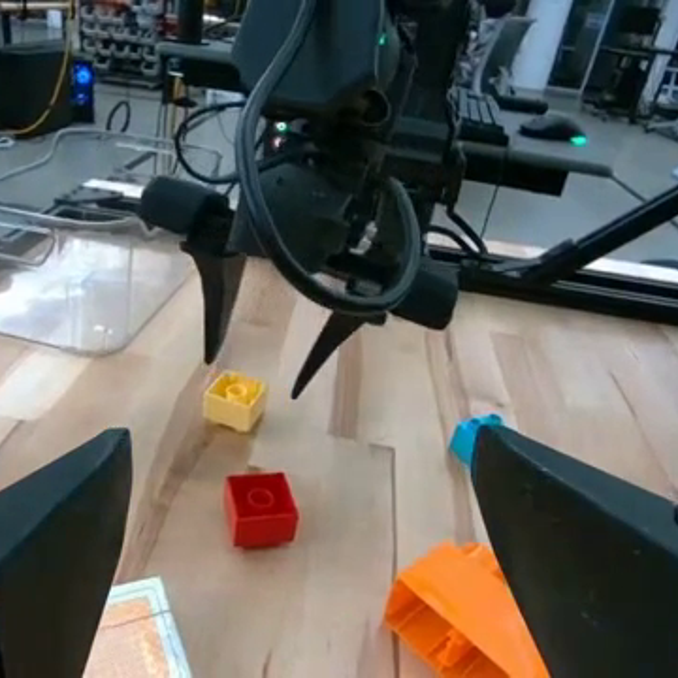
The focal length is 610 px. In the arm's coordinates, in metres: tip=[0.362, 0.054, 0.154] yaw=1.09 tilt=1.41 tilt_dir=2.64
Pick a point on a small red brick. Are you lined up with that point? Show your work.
Small red brick: at (260, 509)
Going straight down, the gripper lands: below the image
Offset right in the image ≈ 0.008 m
Offset up in the image ≈ 0.138 m
Image right, in the arm's axes = (cos(yaw), sin(yaw)) = (cos(1.09), sin(1.09)) = (0.462, 0.887)
Image up, in the arm's axes = (-sin(yaw), cos(yaw)) = (-0.887, 0.462)
Move = offset right × image right + offset up × image up = 0.008 × (0.462, 0.887) + 0.138 × (-0.887, 0.462) = (-0.119, 0.071) m
New position = tip + move = (0.362, 0.054) + (-0.119, 0.071) = (0.243, 0.125) m
Length of the move = √((-0.119)² + 0.071²) = 0.139 m
Lined up (within 0.02 m)? 0.139 ≥ 0.02, so no
